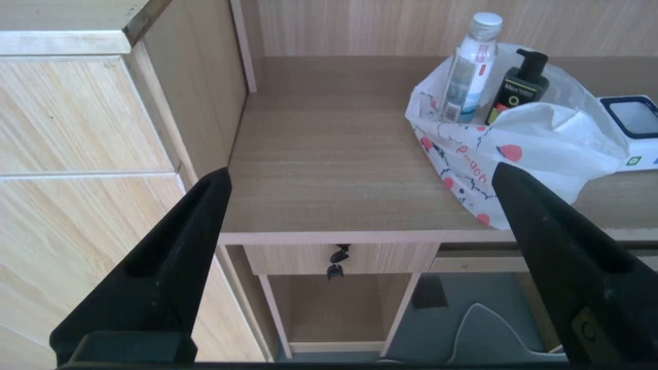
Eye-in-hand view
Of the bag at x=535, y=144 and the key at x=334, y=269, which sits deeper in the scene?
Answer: The key is the more distant one.
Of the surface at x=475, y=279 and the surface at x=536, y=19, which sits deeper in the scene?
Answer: The surface at x=475, y=279 is the more distant one.
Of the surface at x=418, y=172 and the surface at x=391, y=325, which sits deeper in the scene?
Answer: The surface at x=391, y=325 is the more distant one.
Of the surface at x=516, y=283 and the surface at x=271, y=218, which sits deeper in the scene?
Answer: The surface at x=516, y=283 is the more distant one.
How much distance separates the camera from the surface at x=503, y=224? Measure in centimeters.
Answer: Estimated at 42.5 cm.
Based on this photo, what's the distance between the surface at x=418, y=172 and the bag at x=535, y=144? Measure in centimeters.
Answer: That's roughly 15.4 cm.
